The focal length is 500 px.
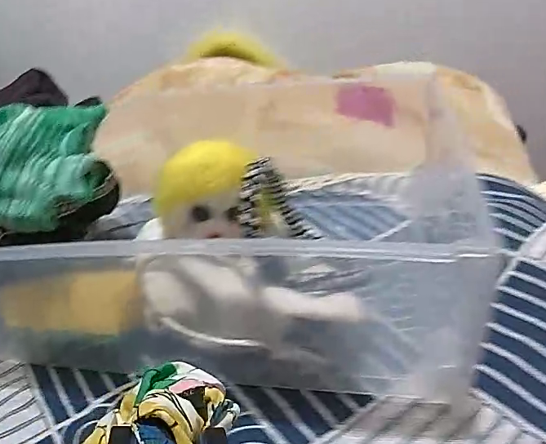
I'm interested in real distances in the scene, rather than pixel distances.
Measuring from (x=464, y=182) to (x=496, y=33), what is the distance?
4.936 feet

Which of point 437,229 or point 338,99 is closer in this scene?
point 437,229

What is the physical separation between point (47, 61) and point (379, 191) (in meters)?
1.58

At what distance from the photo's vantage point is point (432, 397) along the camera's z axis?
0.584 ft

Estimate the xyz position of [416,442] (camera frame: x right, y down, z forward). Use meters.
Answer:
(0.055, 0.076, 0.167)

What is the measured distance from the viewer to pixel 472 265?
139 mm

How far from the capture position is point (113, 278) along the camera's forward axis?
0.567 ft

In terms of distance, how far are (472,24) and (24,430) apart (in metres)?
1.58

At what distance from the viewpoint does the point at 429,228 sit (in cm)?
26.6

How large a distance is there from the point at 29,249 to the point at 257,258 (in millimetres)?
86

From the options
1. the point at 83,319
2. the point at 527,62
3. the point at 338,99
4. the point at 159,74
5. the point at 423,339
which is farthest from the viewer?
the point at 527,62

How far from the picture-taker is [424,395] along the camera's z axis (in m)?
0.18

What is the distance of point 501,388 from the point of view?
0.18m

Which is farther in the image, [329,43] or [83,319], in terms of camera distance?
[329,43]

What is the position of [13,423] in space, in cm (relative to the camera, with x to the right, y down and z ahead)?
(-11.4, 8.7, 18.9)

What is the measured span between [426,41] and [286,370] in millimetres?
1481

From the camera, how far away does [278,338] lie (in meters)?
0.18

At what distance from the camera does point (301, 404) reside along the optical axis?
0.19 meters

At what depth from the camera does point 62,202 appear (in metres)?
0.19

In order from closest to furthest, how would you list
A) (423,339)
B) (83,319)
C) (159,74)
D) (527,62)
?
(423,339), (83,319), (159,74), (527,62)

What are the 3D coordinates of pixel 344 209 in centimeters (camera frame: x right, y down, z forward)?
(4.2, -0.8, 30.0)

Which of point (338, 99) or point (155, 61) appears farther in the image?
point (155, 61)

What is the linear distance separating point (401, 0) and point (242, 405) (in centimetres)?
147.1
